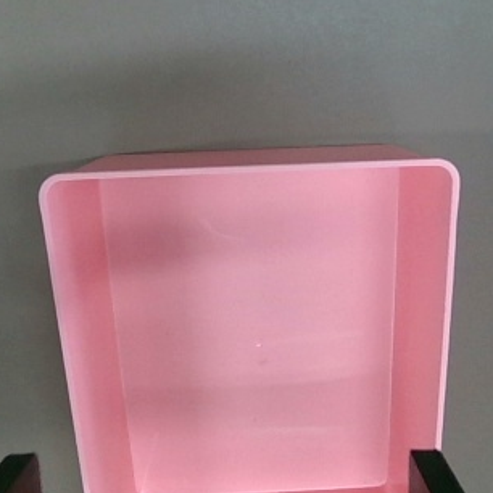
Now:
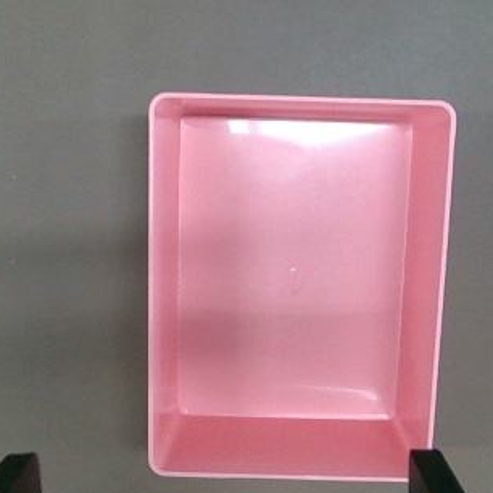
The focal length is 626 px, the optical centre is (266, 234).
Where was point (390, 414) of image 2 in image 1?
[382, 480]
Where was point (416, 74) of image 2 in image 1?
[402, 88]
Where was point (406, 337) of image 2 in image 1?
[398, 406]
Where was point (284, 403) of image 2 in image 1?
[259, 477]
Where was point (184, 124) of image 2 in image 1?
[102, 173]
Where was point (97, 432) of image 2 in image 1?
out of view
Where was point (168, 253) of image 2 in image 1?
[100, 340]
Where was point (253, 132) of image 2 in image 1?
[194, 177]
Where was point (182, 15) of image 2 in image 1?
[82, 28]
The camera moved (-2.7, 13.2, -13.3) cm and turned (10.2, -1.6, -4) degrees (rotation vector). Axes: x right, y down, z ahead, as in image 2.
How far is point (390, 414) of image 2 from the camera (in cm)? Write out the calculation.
In image 1: (382, 480)
Lens distortion: small
Corrected for the turn = (382, 480) rotated by (-10.2, 1.6, 4) degrees = (389, 631)
Shift in y = 631 - 414 = 217 px
Pixels from centre = 631 - 234 = 397 px
Depth = (focal length · move down - pixels from centre · move ahead) / shift = (626 · 13.2 - 397 · (-13.3)) / 217 = (8263.2 - (-5280.1)) / 217 = 13543.3 / 217 = 62.4 cm
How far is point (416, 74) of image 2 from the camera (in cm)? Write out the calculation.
In image 1: (402, 88)
Lens distortion: small
Corrected for the turn = (402, 88) rotated by (-10.2, 1.6, 4) degrees = (423, 212)
Shift in y = 212 - 74 = 138 px
Pixels from centre = 212 - 234 = -22 px
Depth = (focal length · move down - pixels from centre · move ahead) / shift = (626 · 13.2 - (-22) · (-13.3)) / 138 = (8263.2 - 292.6) / 138 = 7970.6 / 138 = 57.8 cm
